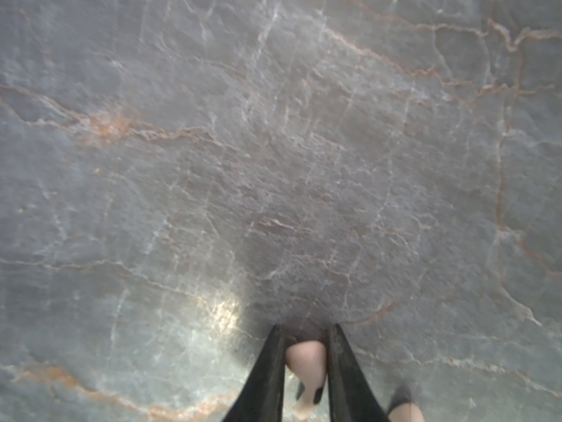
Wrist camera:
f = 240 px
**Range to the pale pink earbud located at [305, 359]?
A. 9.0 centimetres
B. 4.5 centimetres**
A. 9.0 centimetres

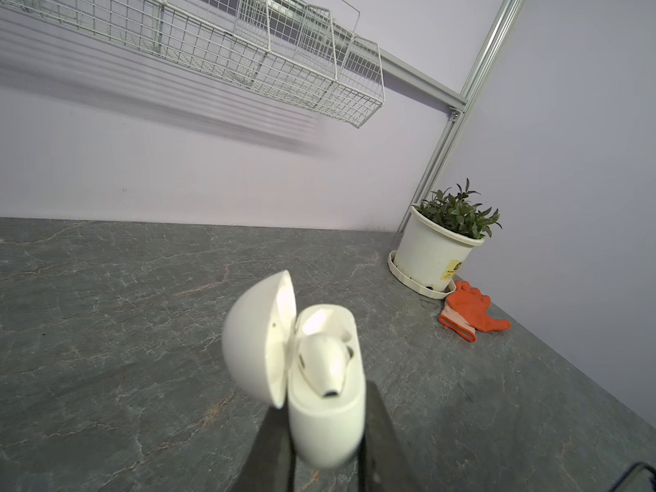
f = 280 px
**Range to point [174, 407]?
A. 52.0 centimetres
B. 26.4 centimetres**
B. 26.4 centimetres

